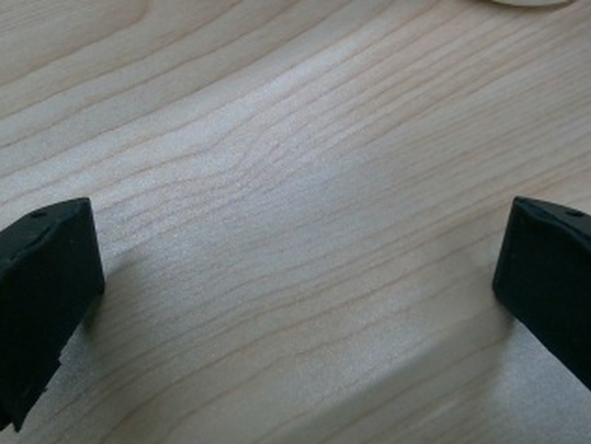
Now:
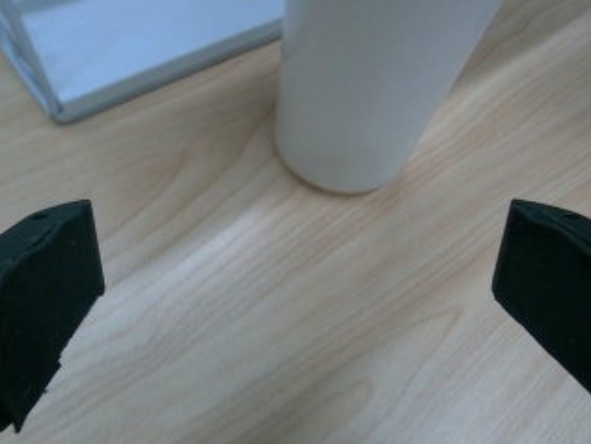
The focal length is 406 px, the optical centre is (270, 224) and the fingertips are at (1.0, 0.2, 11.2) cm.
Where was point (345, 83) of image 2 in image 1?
out of view
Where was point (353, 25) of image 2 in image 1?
out of view
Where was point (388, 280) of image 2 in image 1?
[578, 124]
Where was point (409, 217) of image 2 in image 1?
out of view
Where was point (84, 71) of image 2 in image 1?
out of view
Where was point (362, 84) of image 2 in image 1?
out of view
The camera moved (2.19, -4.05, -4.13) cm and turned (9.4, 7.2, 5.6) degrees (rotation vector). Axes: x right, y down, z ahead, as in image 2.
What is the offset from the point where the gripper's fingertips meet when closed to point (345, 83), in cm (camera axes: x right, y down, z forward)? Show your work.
Same point in image 1: out of view, so can't triangulate
Estimated depth ≈ 14.2 cm
Right of the camera = (x − centre x) × depth ÷ focal length = (345 − 270) × 14.2 ÷ 406 = 2.6 cm
Down from the camera = (y − centre y) × depth ÷ focal length = (83 − 224) × 14.2 ÷ 406 = -4.9 cm
From the fingertips = (right, down, depth) − fingertips = (2.6, -4.9, 14.2) − (1.0, 0.2, 11.2) = (1.6, -5.1, 3.0) cm
Between the fingers? no
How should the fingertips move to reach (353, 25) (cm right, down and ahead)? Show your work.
Same point in image 1: out of view, so can't triangulate
Estimated depth ≈ 12.5 cm
Right of the camera = (x − centre x) × depth ÷ focal length = (353 − 270) × 12.5 ÷ 406 = 2.6 cm
Down from the camera = (y − centre y) × depth ÷ focal length = (25 − 224) × 12.5 ÷ 406 = -6.1 cm
From the fingertips = (right, down, depth) − fingertips = (2.6, -6.1, 12.5) − (1.0, 0.2, 11.2) = (1.6, -6.3, 1.3) cm
Between the fingers? no
